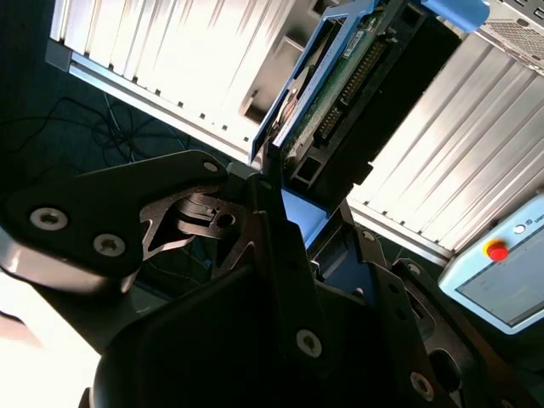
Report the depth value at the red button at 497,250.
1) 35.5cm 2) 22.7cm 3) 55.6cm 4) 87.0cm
3
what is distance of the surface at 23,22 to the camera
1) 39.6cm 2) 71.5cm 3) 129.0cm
3
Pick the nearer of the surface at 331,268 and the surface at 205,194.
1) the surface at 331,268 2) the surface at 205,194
2
